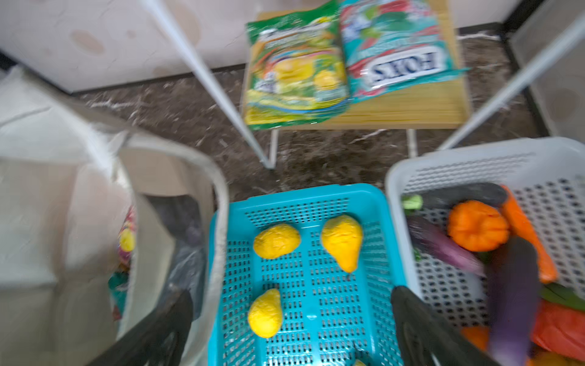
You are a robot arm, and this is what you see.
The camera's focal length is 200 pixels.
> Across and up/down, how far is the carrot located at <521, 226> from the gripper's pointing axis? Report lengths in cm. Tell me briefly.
Shift 36.1 cm to the right and 11.5 cm down.
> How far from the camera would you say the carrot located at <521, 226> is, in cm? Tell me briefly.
Maybe 31.9 cm.
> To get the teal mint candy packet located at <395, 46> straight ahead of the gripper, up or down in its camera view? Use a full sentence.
Shift up, then it points at the teal mint candy packet located at <395, 46>.
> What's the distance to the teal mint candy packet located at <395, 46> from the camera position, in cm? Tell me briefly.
25.0 cm.
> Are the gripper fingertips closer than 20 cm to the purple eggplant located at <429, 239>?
No.
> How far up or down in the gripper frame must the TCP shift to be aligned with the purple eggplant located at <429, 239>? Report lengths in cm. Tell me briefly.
Shift 12.4 cm down.
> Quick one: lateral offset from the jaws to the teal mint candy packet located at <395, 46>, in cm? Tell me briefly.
Roughly 12.9 cm to the right.
